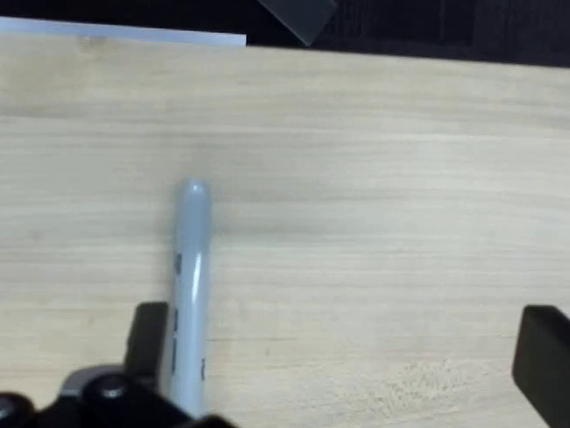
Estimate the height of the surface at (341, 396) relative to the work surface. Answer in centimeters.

0.0 cm

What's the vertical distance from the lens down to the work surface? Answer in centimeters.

20.7 cm

